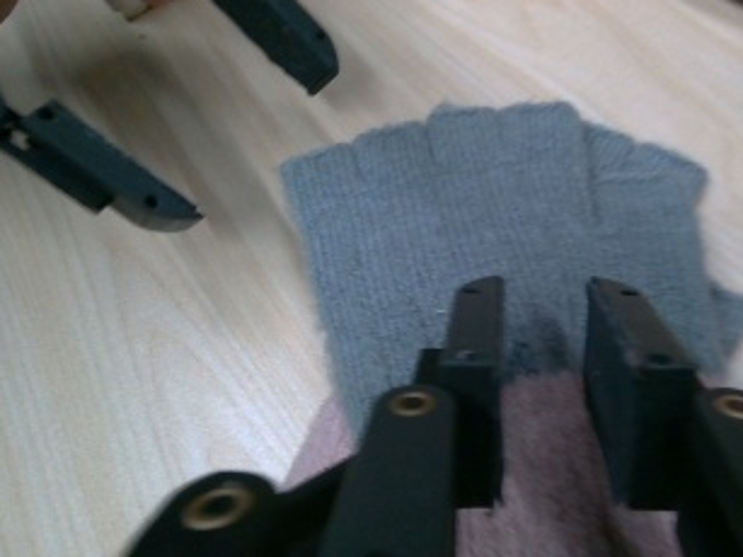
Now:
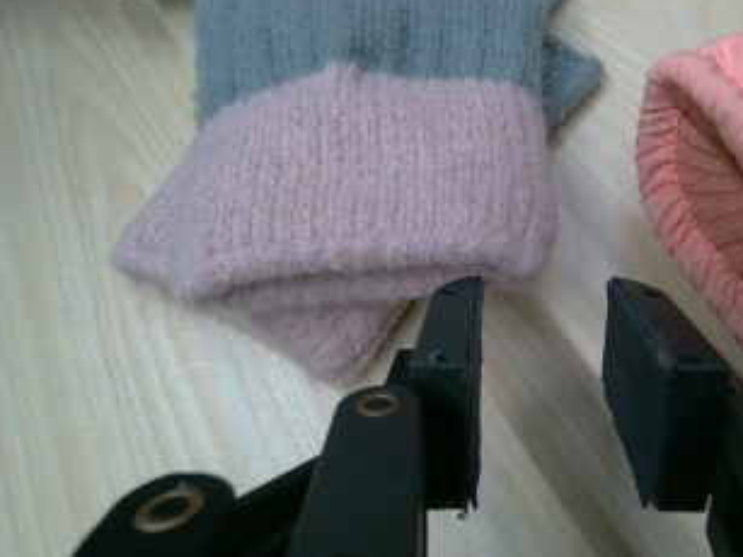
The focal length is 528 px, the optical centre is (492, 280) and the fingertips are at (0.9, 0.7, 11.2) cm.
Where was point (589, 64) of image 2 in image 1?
[741, 305]
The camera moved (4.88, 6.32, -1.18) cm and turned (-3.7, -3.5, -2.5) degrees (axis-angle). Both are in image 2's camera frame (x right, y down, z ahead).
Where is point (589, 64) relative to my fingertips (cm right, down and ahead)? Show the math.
Match in image 1: (741, 305)
Lens distortion: small
Corrected for the turn = (741, 305) rotated by (3.7, 3.5, 2.5) degrees = (781, 283)
Shift in y = 283 - 64 = 219 px
Pixels from centre = 283 - 280 = 3 px
Depth = (focal length * move down - pixels from centre * move ahead) / shift = (528 * 6.32 - 3 * (-1.18)) / 219 = (3336.96 - (-3.54)) / 219 = 3340.5 / 219 = 15.3 cm
Right of the camera = (x - centre x) * depth / focal length = (589 - 492) * 15.3 / 528 = 2.8 cm
Down from the camera = (y - centre y) * depth / focal length = (64 - 280) * 15.3 / 528 = -6.3 cm
From the fingertips = (right, down, depth) - fingertips = (2.8, -6.3, 15.3) - (0.9, 0.7, 11.2) = (1.9, -7.0, 4.1) cm
Is that point where the fingertips would close? no
